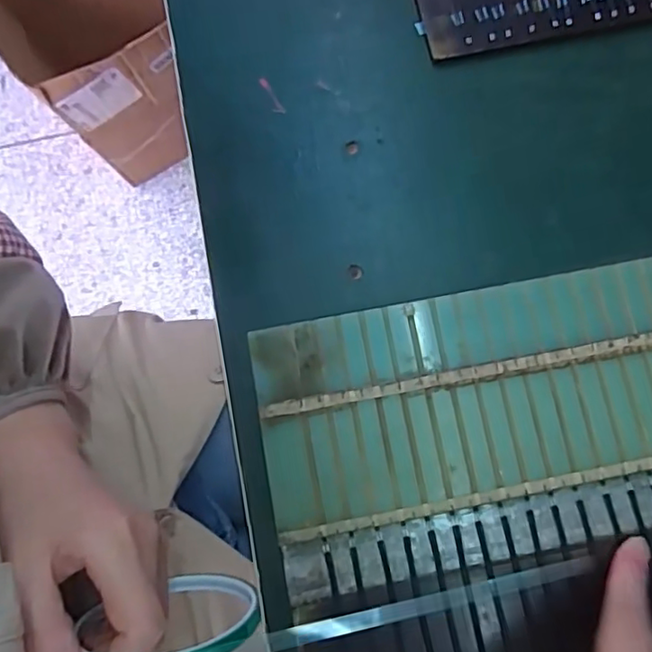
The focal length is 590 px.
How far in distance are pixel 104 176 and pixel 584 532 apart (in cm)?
110.5

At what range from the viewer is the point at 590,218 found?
0.30 metres

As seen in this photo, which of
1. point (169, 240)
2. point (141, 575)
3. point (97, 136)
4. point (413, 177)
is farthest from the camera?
point (169, 240)

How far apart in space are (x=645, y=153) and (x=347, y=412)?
0.689 ft

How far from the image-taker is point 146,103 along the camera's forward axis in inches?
38.26

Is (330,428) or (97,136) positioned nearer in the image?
(330,428)

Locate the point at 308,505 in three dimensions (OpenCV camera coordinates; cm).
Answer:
(-0.7, 8.3, 27.8)

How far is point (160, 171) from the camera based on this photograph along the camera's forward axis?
1.14m

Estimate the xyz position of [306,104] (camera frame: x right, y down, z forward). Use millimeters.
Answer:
(-9, -120, 325)

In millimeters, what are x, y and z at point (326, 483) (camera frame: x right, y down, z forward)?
(1, 74, 280)

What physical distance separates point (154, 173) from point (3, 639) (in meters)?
1.02

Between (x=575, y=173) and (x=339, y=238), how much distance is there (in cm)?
13.1

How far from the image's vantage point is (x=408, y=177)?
1.020 ft

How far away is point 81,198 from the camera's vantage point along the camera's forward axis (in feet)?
3.80

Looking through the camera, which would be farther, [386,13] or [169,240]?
[169,240]

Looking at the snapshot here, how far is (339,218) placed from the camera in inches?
12.23

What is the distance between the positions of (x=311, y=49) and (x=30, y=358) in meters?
0.23

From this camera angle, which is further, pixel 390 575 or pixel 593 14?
pixel 593 14

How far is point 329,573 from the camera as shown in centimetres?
27.5

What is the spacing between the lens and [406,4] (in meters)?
0.33

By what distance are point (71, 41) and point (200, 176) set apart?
3.264 feet

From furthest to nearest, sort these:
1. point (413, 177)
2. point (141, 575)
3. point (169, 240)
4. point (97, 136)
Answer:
point (169, 240)
point (97, 136)
point (413, 177)
point (141, 575)

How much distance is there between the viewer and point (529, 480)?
270 mm
